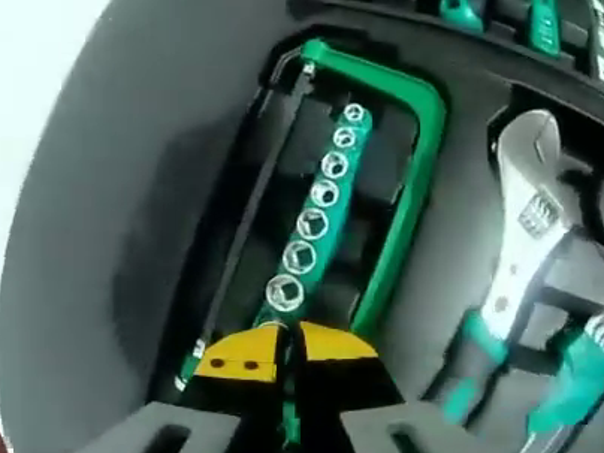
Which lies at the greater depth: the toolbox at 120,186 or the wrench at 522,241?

The toolbox sits farther back.

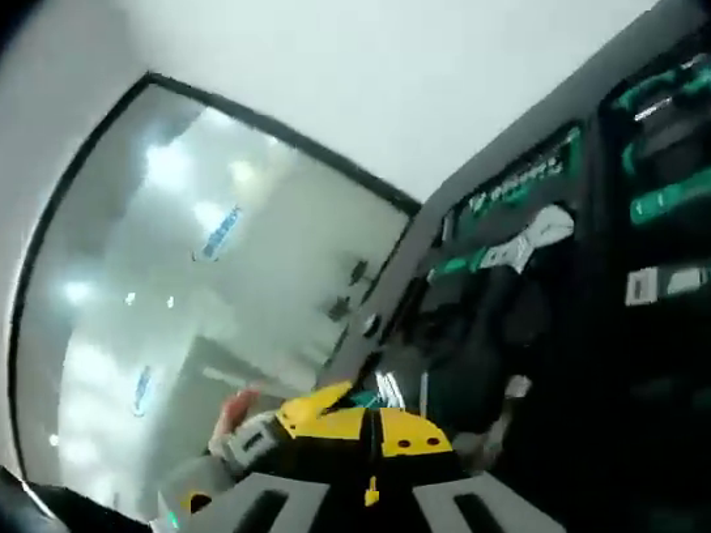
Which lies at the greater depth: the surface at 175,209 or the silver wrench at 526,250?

The surface at 175,209 sits farther back.

